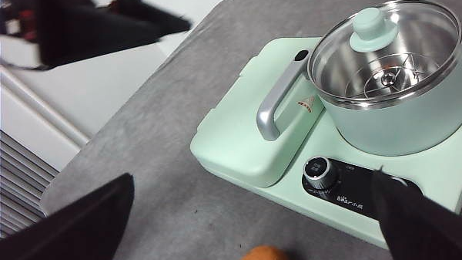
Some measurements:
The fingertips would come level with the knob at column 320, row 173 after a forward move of 23 cm.
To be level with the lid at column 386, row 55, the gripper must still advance 24 cm.
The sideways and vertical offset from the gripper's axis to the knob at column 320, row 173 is 8 cm to the right and 15 cm down.
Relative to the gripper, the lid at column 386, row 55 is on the right.
